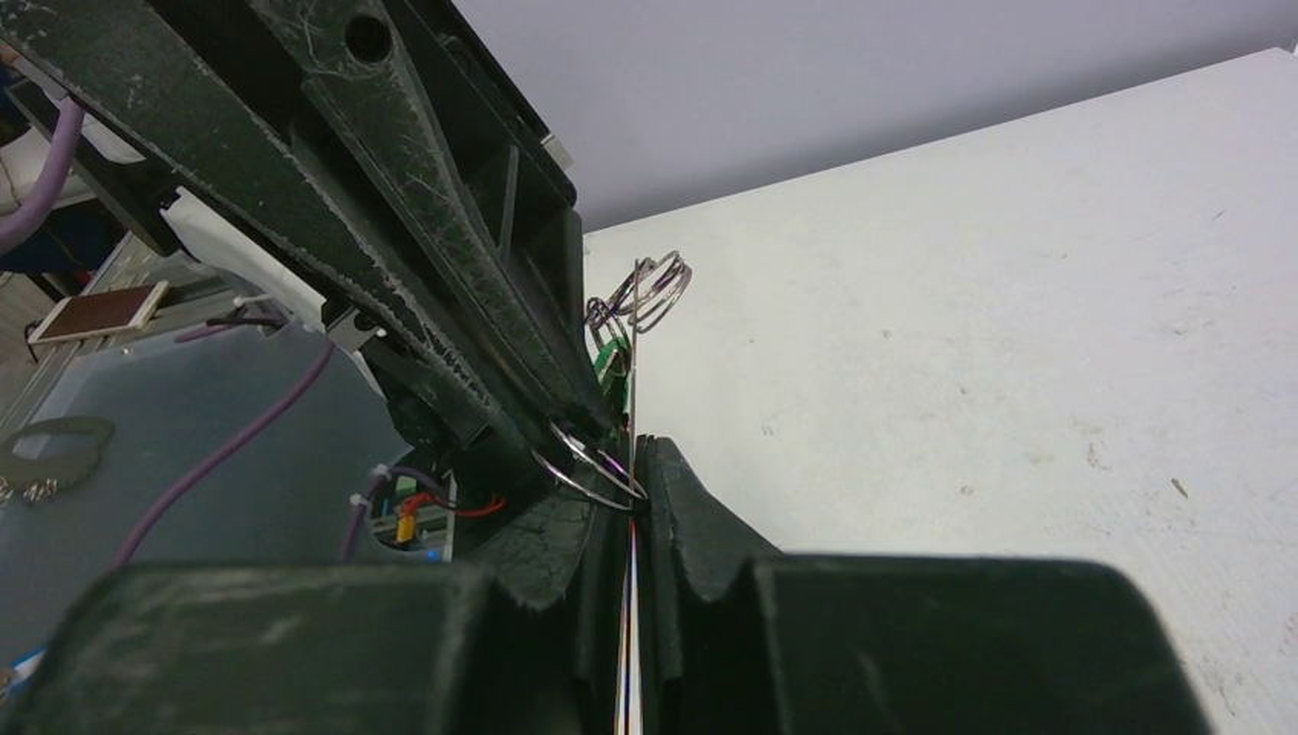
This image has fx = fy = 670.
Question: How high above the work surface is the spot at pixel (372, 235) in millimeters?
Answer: 312 millimetres

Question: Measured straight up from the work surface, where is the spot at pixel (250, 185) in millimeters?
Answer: 323 millimetres

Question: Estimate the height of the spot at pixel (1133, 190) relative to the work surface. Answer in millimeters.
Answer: 0 millimetres

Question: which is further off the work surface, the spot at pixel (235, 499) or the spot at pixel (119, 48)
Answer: the spot at pixel (119, 48)

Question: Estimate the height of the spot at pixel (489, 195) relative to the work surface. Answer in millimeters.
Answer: 297 millimetres

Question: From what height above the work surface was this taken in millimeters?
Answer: 370 millimetres

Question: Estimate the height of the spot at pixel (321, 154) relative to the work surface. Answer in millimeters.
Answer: 322 millimetres

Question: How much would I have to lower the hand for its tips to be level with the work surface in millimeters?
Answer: 252 millimetres

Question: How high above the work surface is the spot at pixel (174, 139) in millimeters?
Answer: 332 millimetres

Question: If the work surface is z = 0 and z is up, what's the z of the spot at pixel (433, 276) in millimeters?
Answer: 305 millimetres

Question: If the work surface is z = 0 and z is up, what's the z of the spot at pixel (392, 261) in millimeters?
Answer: 309 millimetres

